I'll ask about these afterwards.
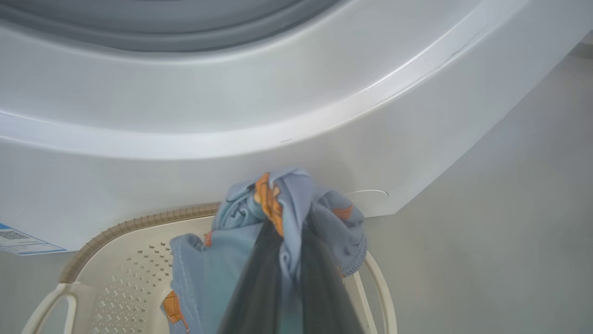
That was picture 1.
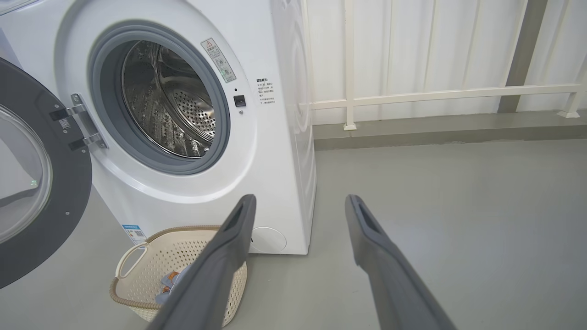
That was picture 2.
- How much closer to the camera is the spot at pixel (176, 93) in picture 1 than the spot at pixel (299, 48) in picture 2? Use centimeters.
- 44.7 centimetres
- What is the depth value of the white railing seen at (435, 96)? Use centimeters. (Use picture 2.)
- 111.6 centimetres
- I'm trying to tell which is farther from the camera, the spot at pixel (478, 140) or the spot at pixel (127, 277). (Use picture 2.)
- the spot at pixel (478, 140)
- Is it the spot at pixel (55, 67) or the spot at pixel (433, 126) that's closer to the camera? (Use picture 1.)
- the spot at pixel (55, 67)
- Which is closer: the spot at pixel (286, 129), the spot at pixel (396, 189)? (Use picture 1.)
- the spot at pixel (286, 129)
